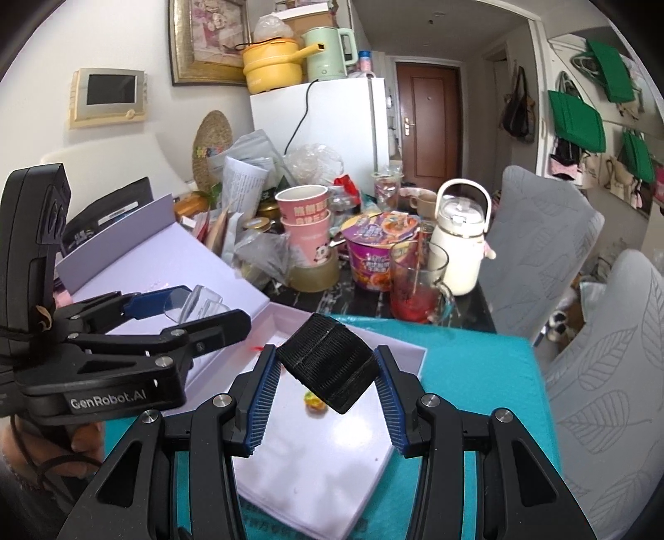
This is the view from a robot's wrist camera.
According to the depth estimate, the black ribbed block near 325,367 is 8.8 centimetres from the camera.
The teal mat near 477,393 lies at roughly 25.2 centimetres from the camera.
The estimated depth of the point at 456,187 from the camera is 317.4 centimetres.
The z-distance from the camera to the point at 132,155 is 43.5 centimetres.
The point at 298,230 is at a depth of 41.0 centimetres.
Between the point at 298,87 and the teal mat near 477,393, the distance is 99.8 centimetres.
